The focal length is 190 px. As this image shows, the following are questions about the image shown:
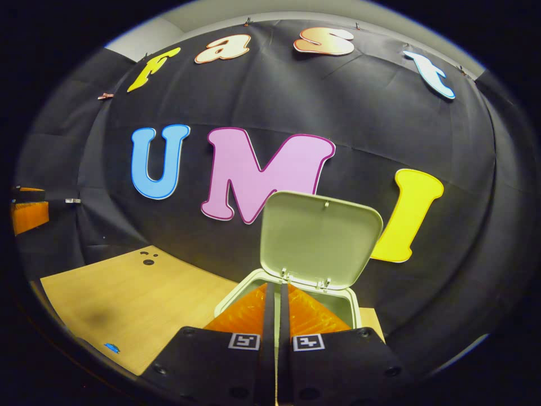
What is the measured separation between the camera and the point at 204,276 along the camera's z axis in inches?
25.92

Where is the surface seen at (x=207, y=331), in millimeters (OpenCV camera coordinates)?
(-31, 70, 62)

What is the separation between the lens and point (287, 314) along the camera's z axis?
0.09 m

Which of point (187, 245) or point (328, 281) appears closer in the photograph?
point (328, 281)

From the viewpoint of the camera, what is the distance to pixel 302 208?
0.28 m

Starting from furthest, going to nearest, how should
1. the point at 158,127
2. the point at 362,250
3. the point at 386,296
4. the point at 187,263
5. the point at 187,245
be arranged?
the point at 187,263 → the point at 187,245 → the point at 158,127 → the point at 386,296 → the point at 362,250

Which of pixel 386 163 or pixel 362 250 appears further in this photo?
pixel 386 163

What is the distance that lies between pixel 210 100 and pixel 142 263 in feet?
2.57

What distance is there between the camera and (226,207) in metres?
0.51

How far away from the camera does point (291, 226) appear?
0.30 m

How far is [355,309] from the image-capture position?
214mm

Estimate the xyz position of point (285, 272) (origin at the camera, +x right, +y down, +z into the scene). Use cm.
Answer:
(2.7, 14.6, 31.5)

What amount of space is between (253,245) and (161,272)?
1.481 feet

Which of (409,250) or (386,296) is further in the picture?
(386,296)

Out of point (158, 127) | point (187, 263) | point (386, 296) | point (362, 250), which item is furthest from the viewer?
point (187, 263)

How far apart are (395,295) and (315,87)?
0.78 meters

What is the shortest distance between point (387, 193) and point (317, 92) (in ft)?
1.13

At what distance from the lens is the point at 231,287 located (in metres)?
0.62

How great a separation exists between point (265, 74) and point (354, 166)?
399 mm

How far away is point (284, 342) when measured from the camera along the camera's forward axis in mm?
63

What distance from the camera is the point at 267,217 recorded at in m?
0.31

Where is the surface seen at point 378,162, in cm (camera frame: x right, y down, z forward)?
(25.4, -11.1, 36.5)

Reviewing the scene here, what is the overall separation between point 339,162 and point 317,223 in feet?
0.68
